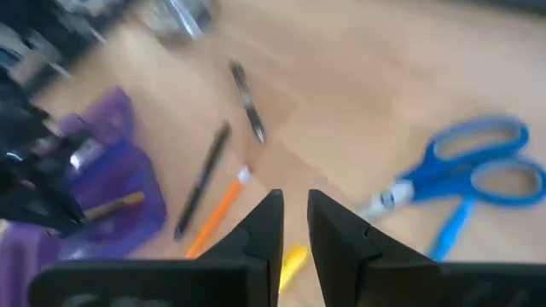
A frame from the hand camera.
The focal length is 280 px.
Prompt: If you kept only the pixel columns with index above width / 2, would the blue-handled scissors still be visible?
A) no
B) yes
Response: B

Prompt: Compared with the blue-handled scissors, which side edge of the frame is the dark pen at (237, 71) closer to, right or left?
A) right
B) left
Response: B

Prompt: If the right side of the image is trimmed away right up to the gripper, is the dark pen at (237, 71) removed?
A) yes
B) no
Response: B

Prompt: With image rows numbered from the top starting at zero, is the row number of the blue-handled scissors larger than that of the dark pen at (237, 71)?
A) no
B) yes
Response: B

